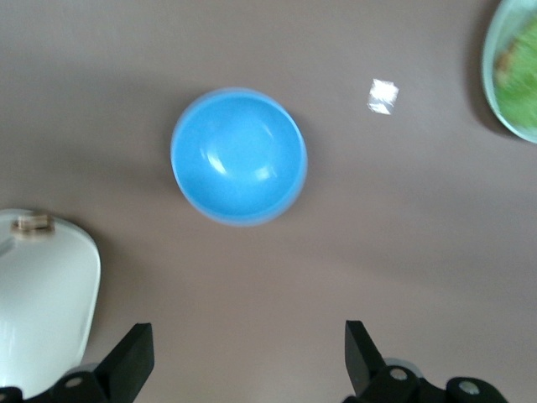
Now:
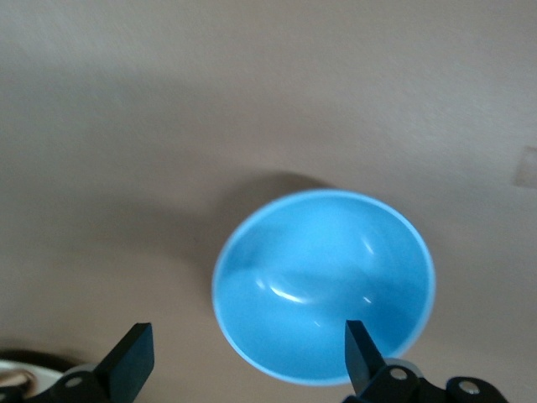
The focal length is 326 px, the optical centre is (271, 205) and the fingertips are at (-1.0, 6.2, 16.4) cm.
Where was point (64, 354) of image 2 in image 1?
[74, 218]
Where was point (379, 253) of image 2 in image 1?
[277, 141]
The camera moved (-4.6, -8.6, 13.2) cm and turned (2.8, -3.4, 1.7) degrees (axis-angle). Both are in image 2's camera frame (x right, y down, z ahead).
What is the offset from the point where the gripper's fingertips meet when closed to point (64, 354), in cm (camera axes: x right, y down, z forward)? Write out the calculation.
Match in image 1: (74, 218)
Lens distortion: small
Without the rotation = (74, 218) rotated by (-2.8, 3.4, -1.7) degrees = (100, 239)
Disparity in y = 239 - 354 = -115 px
Pixels from centre = 239 - 205 = 34 px
Depth = (focal length * move down - pixels from centre * move ahead) / disparity = (326 * (-8.6) - 34 * 13.2) / (-115) = (-2803.6 - 448.8) / (-115) = -3252.4 / (-115) = 28.3 cm
Right of the camera: about -18.2 cm
Down from the camera: about 13.1 cm
Offset = (right, down, depth) - fingertips = (-18.2, 13.1, 28.3) - (-1.0, 6.2, 16.4) = (-17.2, 6.9, 11.9) cm
Would the fingertips close on that exact spot? no
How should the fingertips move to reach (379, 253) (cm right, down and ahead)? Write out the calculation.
Match in image 1: (277, 141)
Lens distortion: small
Without the rotation = (277, 141) rotated by (-2.8, 3.4, -1.7) degrees = (295, 157)
Disparity in y = 157 - 253 = -96 px
Pixels from centre = 157 - 205 = -48 px
Depth = (focal length * move down - pixels from centre * move ahead) / disparity = (326 * (-8.6) - (-48) * 13.2) / (-96) = (-2803.6 - (-633.6)) / (-96) = -2170 / (-96) = 22.6 cm
Right of the camera = (x - centre x) * depth / focal length = (379 - 271) * 22.6 / 326 = 7.5 cm
Down from the camera = (y - centre y) * depth / focal length = (253 - 205) * 22.6 / 326 = 3.3 cm
Offset = (right, down, depth) - fingertips = (7.5, 3.3, 22.6) - (-1.0, 6.2, 16.4) = (8.5, -2.9, 6.2) cm
Would the fingertips close on that exact spot? no
